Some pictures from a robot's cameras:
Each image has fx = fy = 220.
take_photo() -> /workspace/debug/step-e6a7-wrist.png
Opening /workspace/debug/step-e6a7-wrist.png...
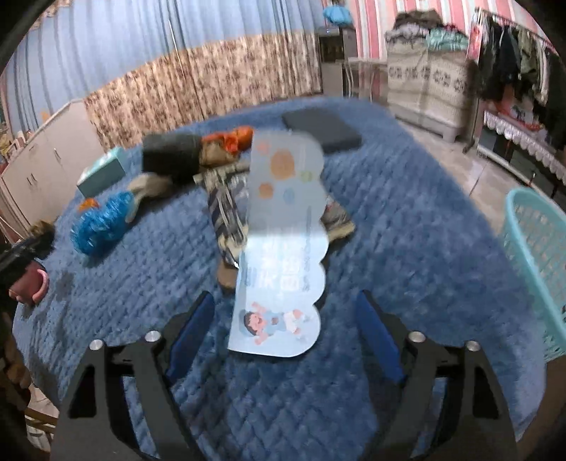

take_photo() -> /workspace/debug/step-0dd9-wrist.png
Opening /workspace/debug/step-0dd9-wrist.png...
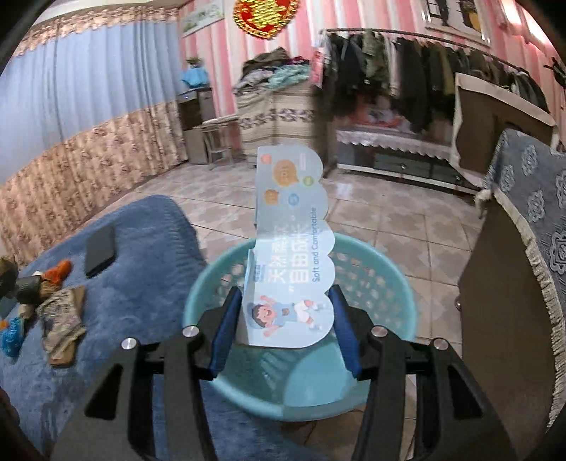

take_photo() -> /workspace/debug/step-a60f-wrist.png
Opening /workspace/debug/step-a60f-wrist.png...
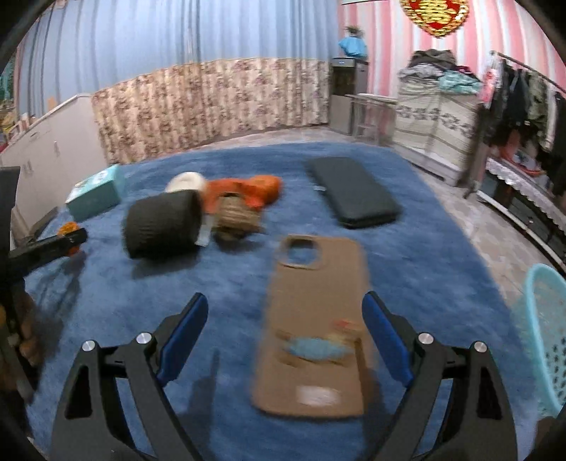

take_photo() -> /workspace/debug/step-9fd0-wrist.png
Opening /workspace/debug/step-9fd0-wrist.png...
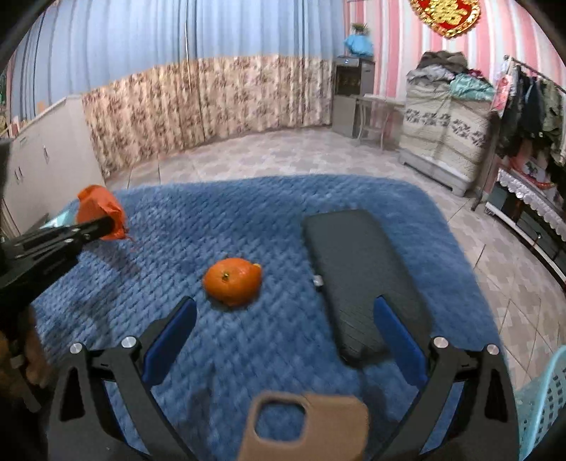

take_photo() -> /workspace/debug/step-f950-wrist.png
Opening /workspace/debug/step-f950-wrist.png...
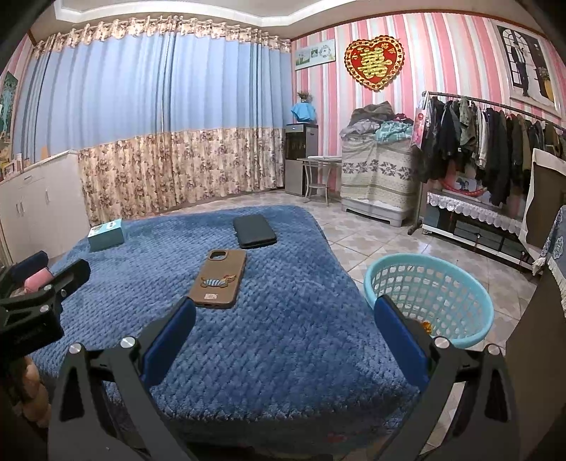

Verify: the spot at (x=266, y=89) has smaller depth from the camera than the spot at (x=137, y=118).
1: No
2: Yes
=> 1: No
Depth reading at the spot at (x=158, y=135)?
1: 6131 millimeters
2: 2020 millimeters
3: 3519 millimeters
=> 2: 2020 millimeters
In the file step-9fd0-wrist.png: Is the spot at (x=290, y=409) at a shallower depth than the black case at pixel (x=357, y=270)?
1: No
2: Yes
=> 2: Yes
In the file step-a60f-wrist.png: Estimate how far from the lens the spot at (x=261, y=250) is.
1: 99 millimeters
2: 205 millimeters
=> 2: 205 millimeters
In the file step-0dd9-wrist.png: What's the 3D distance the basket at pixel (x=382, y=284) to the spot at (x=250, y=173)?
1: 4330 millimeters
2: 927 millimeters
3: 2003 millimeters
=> 3: 2003 millimeters
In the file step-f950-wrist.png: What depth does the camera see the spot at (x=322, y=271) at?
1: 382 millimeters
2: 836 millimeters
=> 1: 382 millimeters
